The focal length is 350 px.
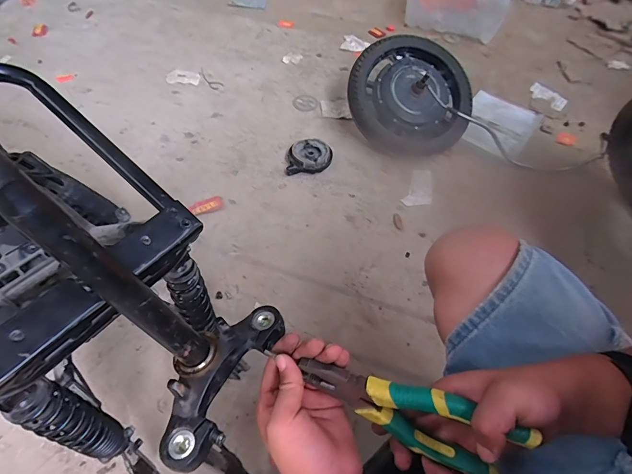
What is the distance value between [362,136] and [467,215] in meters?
0.432

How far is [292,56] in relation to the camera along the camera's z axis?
4.901ft

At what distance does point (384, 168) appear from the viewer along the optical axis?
1112mm

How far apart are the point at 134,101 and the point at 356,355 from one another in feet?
3.751

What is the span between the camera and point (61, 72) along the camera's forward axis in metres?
1.363

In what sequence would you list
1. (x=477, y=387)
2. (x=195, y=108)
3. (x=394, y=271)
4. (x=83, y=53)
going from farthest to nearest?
1. (x=83, y=53)
2. (x=195, y=108)
3. (x=394, y=271)
4. (x=477, y=387)

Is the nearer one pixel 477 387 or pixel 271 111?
pixel 477 387

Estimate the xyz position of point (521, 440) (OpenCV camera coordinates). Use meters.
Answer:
(0.163, 0.161, 0.277)

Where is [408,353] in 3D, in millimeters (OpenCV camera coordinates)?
(199, 252, 754)

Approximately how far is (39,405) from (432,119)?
1161mm

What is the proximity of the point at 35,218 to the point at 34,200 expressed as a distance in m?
0.010

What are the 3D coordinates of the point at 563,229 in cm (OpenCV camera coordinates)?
(77.8, -2.3, 109.7)

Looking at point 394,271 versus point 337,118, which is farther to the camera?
point 337,118

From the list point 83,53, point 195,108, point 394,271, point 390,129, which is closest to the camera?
point 394,271

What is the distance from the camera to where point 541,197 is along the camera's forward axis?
3.788ft

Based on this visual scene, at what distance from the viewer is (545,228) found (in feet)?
3.634

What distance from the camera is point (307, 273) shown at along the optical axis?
86.3 cm

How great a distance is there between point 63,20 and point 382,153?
5.370 ft

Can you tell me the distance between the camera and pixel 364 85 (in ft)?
3.661

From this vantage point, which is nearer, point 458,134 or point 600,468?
point 600,468

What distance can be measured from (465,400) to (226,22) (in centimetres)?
184.4

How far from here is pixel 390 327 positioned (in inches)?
31.12

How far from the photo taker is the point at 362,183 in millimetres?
1069
